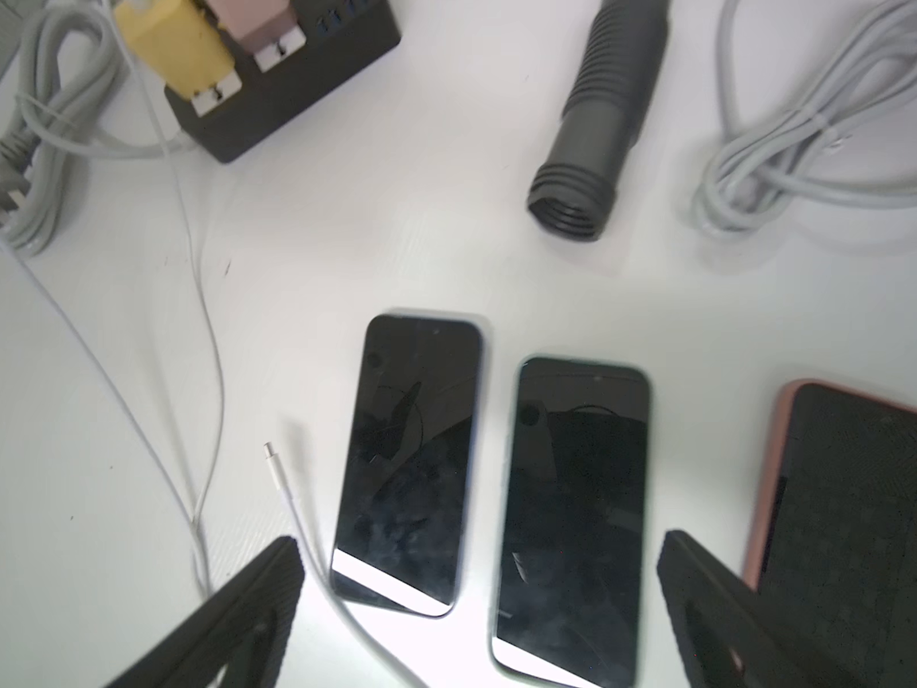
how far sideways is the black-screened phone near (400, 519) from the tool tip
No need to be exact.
Left 44 mm
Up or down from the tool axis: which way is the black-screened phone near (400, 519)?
Down
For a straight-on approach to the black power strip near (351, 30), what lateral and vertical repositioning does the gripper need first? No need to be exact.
Left 91 mm, up 147 mm
